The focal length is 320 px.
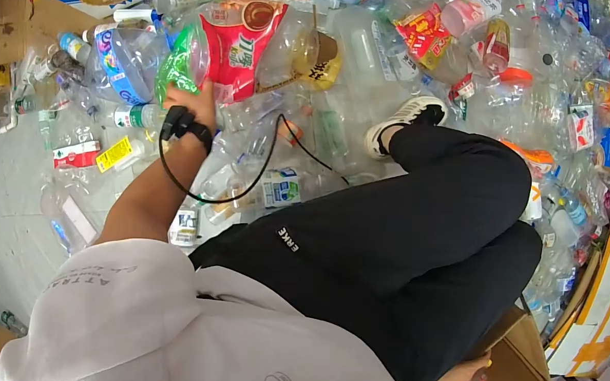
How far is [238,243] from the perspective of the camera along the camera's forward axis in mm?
398

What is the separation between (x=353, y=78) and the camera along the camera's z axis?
0.713 m

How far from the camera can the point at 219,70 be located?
0.577m

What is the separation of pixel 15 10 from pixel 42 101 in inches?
17.83

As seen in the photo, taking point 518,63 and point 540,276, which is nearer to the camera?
point 518,63

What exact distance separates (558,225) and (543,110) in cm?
46.7

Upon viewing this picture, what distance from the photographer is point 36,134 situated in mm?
798

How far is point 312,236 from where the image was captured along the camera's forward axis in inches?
14.23

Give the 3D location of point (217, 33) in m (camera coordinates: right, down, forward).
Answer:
(-0.175, -0.314, 0.562)

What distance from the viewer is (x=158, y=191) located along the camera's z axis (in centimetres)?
35.7

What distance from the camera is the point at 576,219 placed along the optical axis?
2.496 feet

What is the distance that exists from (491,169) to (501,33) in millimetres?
495

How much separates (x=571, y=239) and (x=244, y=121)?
1.135 metres

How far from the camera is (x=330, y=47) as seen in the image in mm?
661

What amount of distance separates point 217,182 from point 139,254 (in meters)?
0.631

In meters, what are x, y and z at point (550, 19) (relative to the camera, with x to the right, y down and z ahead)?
(0.784, -0.506, 0.651)

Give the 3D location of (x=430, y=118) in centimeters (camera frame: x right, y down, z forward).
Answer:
(30.4, -16.8, 70.8)

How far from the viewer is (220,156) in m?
0.765

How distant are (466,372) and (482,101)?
25.05 inches
